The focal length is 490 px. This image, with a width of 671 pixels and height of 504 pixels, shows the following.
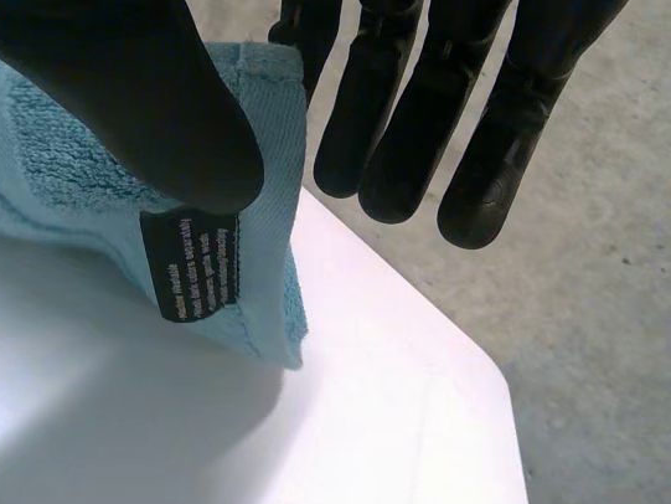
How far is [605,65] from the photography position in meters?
0.56

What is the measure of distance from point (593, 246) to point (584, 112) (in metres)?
0.17

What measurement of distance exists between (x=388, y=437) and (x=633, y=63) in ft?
1.64

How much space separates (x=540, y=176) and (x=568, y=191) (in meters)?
0.04

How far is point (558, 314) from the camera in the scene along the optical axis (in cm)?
65.0

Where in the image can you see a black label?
[194, 262]

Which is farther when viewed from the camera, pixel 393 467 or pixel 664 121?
pixel 664 121

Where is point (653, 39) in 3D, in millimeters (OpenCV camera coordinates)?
(354, -238, 544)

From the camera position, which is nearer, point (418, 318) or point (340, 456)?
point (340, 456)

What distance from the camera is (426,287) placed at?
683 mm

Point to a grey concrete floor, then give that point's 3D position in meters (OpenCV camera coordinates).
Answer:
(620, 313), at (0.361, 0.078, 0.630)

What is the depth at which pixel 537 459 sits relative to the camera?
711 millimetres

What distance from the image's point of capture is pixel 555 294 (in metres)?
0.65

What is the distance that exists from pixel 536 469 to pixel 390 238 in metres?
0.39

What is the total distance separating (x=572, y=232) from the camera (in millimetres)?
619

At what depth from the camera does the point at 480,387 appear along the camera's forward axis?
1.866 feet

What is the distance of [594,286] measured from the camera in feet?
2.07

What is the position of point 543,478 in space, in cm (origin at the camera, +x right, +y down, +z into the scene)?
(29.8, 32.4, 71.6)

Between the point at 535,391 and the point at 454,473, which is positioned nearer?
the point at 454,473
